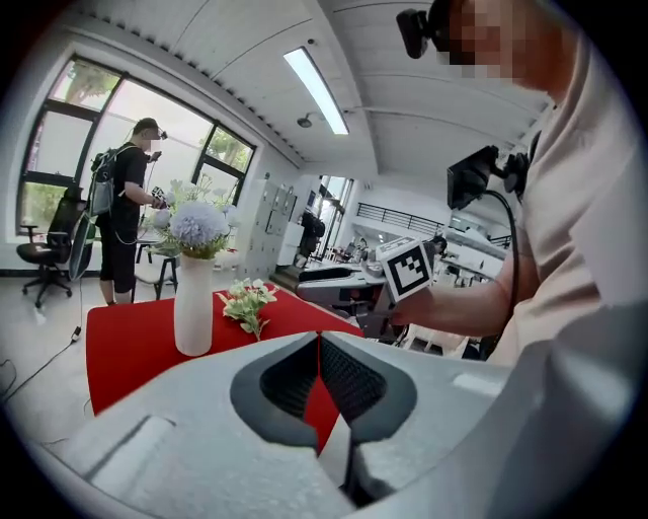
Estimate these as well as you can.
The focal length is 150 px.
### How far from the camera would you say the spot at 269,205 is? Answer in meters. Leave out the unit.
2.63

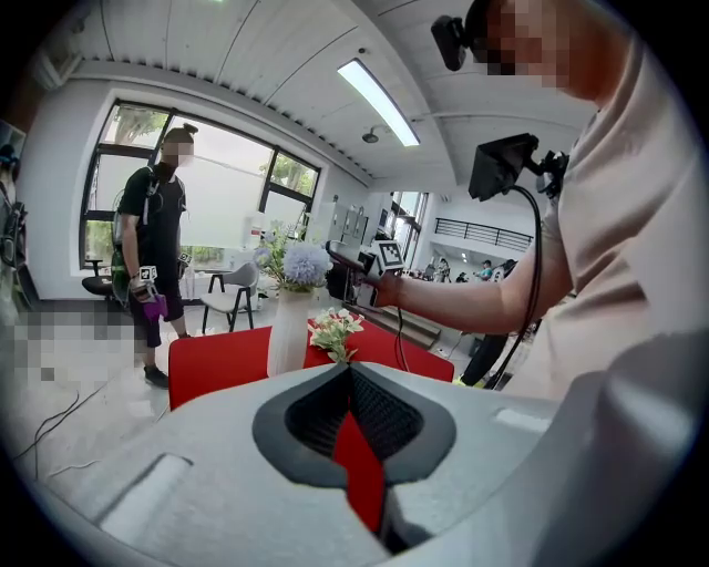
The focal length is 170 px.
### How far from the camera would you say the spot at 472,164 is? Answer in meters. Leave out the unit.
1.93

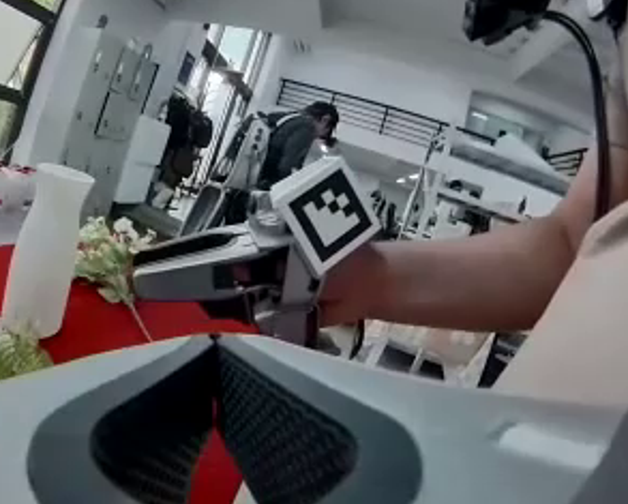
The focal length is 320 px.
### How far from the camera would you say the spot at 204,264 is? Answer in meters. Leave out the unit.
0.23

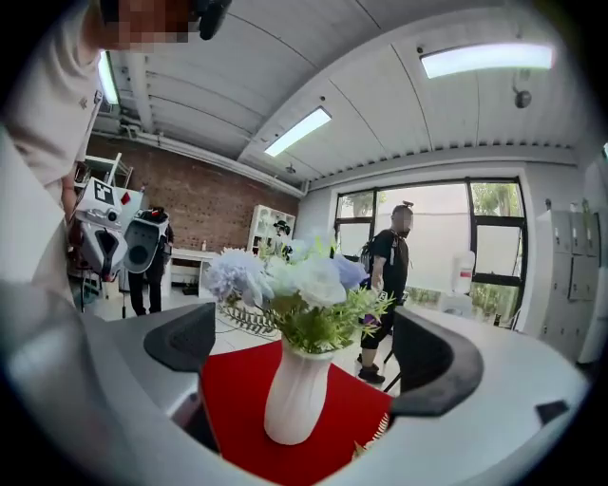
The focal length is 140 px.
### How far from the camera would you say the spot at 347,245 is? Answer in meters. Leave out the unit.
3.10

